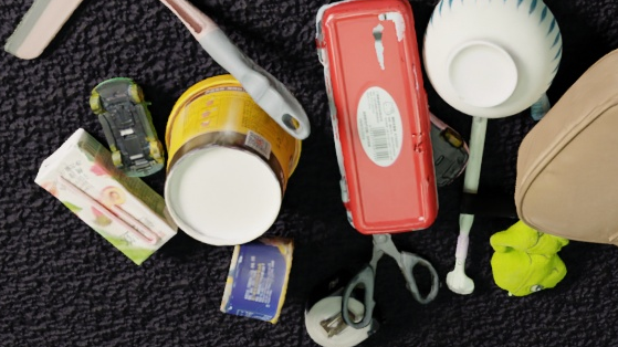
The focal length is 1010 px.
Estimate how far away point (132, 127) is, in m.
0.854
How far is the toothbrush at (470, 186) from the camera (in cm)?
93.6
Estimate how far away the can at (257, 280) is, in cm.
88.6
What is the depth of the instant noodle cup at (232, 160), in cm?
85.1
